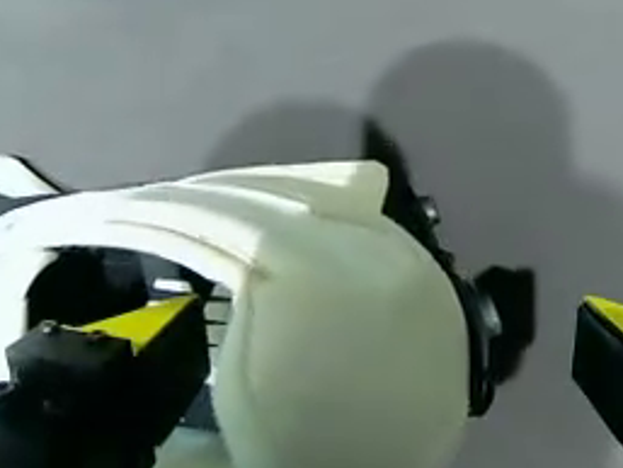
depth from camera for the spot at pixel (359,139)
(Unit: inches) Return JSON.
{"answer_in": 6.7}
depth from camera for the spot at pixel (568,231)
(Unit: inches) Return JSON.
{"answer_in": 6.4}
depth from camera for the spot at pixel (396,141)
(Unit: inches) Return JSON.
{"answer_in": 6.6}
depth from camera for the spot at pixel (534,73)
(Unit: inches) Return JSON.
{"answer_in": 6.2}
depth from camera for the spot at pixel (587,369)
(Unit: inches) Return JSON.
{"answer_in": 3.7}
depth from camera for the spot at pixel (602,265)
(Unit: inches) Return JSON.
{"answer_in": 6.4}
